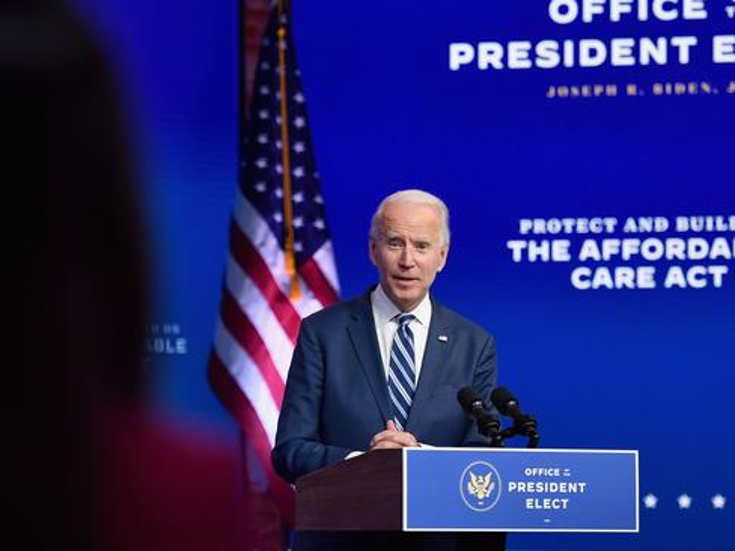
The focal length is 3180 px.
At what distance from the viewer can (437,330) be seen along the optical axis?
27.7 feet

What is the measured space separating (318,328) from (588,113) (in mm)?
5443

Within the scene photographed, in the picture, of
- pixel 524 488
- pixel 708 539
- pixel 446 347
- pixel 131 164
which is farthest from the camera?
pixel 708 539

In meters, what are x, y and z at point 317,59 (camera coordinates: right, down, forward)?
(-0.23, -0.97, 14.23)

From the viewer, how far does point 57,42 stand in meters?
1.22

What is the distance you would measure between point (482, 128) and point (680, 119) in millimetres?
871

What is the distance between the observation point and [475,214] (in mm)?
13775

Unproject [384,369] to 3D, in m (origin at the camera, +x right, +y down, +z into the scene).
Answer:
(0.05, 0.25, 8.39)

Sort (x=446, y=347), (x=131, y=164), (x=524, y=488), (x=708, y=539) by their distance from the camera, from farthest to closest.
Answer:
(x=708, y=539) → (x=446, y=347) → (x=524, y=488) → (x=131, y=164)

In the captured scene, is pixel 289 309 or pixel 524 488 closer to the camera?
pixel 524 488

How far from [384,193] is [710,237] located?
4.90 feet

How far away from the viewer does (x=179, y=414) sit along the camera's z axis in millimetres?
1266

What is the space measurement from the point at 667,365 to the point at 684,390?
0.43ft

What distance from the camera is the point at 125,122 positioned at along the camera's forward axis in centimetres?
128

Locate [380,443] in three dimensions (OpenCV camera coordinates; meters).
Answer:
(0.03, 0.40, 7.52)

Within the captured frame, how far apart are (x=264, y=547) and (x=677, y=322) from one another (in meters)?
2.07

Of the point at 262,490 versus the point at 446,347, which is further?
the point at 262,490

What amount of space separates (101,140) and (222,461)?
5.4 inches

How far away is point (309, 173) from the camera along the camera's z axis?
1404 cm

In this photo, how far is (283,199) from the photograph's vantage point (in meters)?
14.1

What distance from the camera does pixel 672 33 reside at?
13613mm

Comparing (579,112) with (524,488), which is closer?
(524,488)

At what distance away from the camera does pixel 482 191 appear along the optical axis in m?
13.8
